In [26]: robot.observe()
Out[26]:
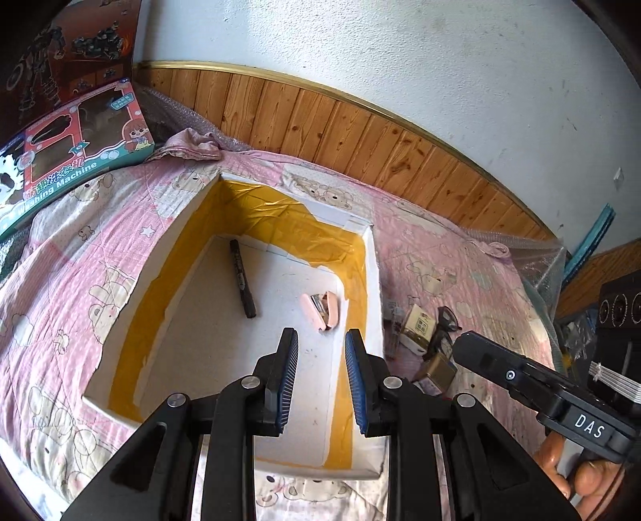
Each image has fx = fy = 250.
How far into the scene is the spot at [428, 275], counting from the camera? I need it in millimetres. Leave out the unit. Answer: 513
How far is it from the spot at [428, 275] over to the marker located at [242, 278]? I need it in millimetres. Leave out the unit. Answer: 393
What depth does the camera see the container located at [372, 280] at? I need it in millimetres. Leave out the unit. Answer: 273
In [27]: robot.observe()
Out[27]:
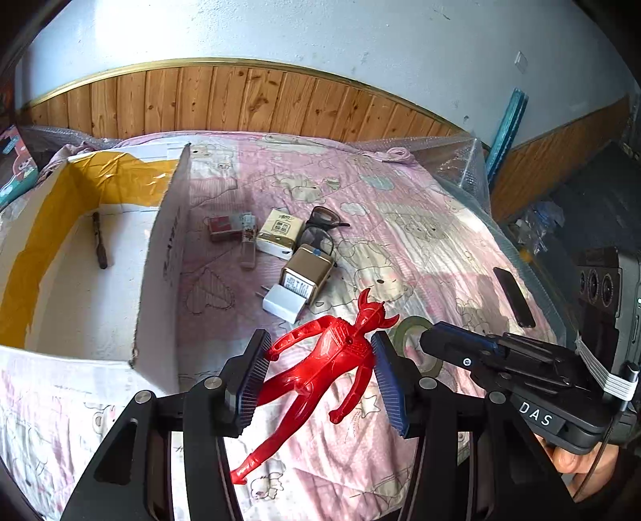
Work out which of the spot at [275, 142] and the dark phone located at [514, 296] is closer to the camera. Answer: dark phone located at [514, 296]
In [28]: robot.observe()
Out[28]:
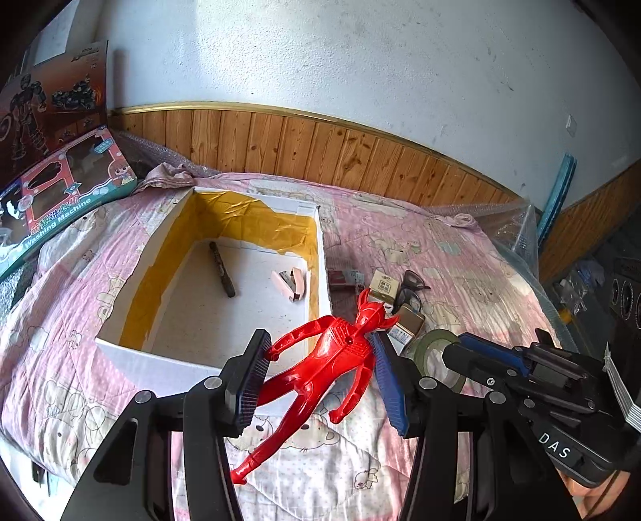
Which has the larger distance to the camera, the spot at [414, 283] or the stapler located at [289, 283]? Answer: spot at [414, 283]
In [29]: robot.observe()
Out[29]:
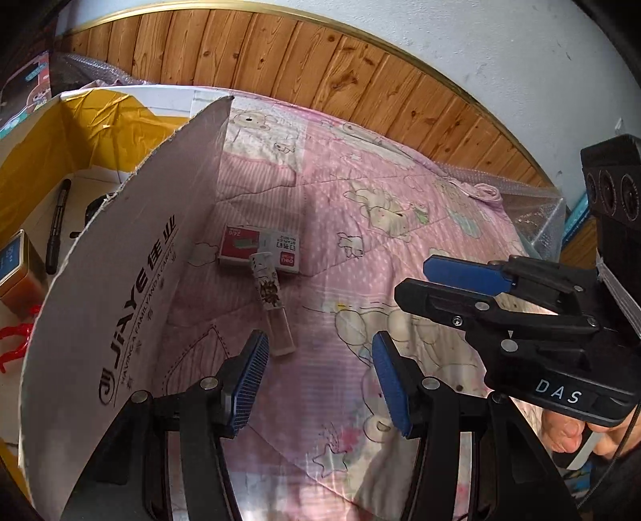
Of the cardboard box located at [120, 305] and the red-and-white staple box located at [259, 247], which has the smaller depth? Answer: cardboard box
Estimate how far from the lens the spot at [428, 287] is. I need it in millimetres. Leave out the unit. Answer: 115
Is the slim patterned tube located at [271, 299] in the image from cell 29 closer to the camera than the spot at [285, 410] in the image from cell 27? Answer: Yes
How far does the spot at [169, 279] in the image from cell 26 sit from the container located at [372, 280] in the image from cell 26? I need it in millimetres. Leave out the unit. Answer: 233
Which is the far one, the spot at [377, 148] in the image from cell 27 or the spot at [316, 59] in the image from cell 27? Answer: spot at [377, 148] in the image from cell 27
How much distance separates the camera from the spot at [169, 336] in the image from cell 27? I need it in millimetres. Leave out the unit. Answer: 191
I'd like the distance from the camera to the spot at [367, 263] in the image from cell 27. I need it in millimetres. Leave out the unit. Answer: 388
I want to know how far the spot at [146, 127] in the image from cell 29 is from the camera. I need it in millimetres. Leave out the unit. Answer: 155
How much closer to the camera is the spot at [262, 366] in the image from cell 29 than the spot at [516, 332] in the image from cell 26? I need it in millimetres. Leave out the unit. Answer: 411
